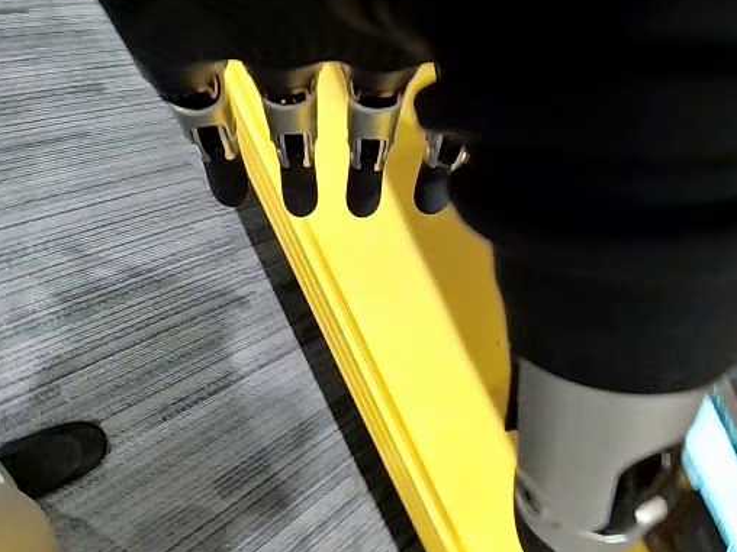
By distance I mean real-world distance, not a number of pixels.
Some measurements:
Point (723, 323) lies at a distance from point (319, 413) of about 594 millimetres.
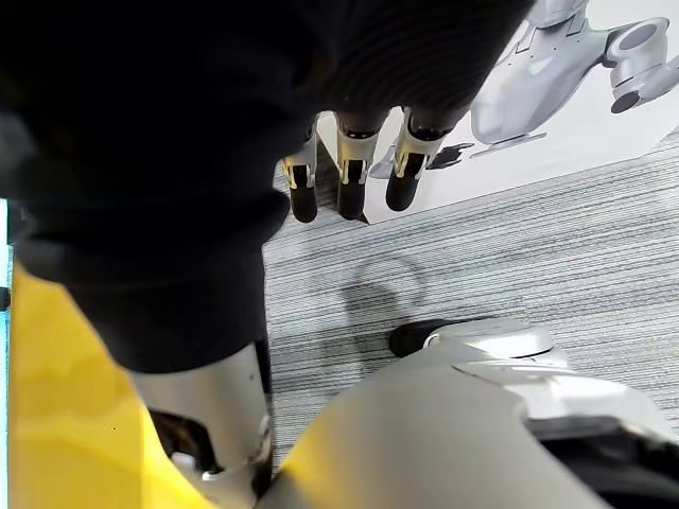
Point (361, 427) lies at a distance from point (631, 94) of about 457 millimetres.
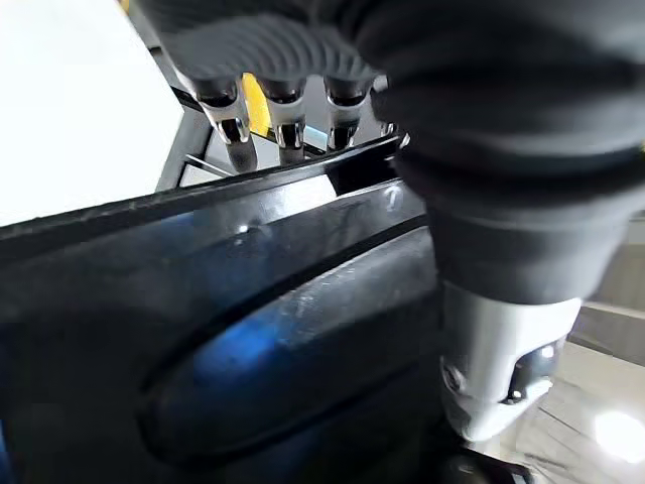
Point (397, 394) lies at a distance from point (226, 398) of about 86 millimetres.
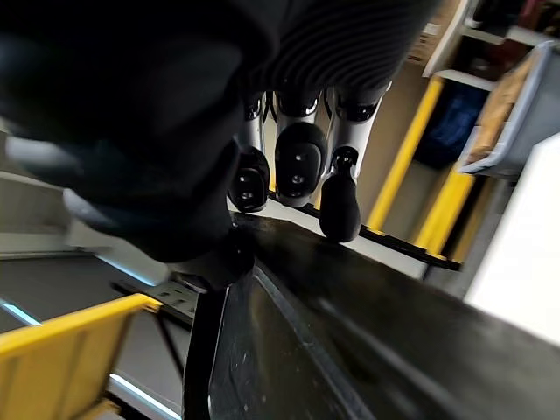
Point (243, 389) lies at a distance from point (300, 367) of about 70 millimetres.
